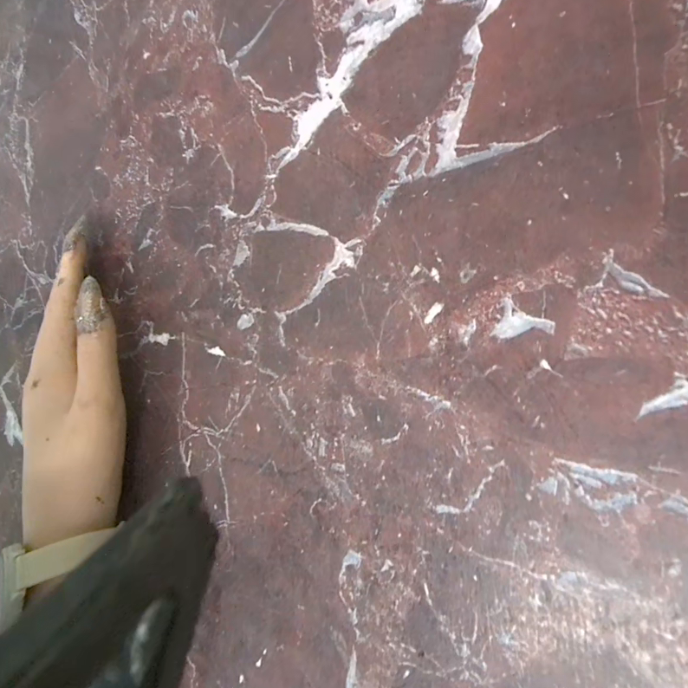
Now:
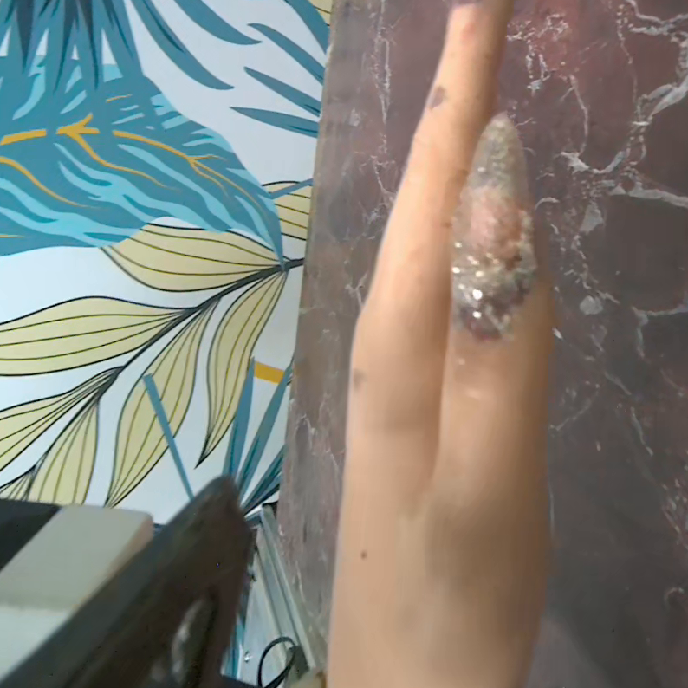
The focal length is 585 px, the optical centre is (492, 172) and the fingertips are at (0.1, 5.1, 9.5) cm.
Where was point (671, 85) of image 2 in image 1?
[289, 147]
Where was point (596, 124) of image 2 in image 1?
[240, 180]
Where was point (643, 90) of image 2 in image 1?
[271, 152]
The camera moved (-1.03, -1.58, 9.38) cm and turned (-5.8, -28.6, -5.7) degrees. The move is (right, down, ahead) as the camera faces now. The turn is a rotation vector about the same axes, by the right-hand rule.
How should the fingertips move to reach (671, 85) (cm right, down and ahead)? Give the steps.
Same point in image 1: (289, 147)
Lens distortion: small
Without the rotation = (289, 147) rotated by (5.8, 28.6, 5.7) degrees = (595, 83)
Parallax in x = 595 − 671 = -76 px
Pixels from centre = 595 − 492 = 103 px
Depth = (focal length × move right − pixels from centre × move ahead) ÷ parallax = (585 × (-1.03) − 103 × 9.38) ÷ (-76) = (-602.55 − 966.14) ÷ (-76) = -1568.69 ÷ (-76) = 20.6 cm
Right of the camera ≈ 6.3 cm
Down from the camera ≈ -2.9 cm
From the fingertips = (right, down, depth) − fingertips = (6.3, -2.9, 20.6) − (0.1, 5.1, 9.5) = (6.2, -8.0, 11.1) cm
Is that point where the fingertips would close? no
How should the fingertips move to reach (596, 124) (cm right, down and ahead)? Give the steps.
Same point in image 1: (240, 180)
Lens distortion: small
Without the rotation = (240, 180) rotated by (5.8, 28.6, 5.7) degrees = (549, 112)
Parallax in x = 549 − 596 = -47 px
Pixels from centre = 549 − 492 = 57 px
Depth = (focal length × move right − pixels from centre × move ahead) ÷ parallax = (585 × (-1.03) − 57 × 9.38) ÷ (-47) = (-602.55 − 534.66) ÷ (-47) = -1137.21 ÷ (-47) = 24.2 cm
Right of the camera = (x − centre x) × depth ÷ focal length = (596 − 492) × 24.2 ÷ 585 = 4.3 cm
Down from the camera = (y − centre y) × depth ÷ focal length = (124 − 172) × 24.2 ÷ 585 = -2.0 cm
From the fingertips = (right, down, depth) − fingertips = (4.3, -2.0, 24.2) − (0.1, 5.1, 9.5) = (4.2, -7.1, 14.7) cm
Is that point where the fingertips would close? no
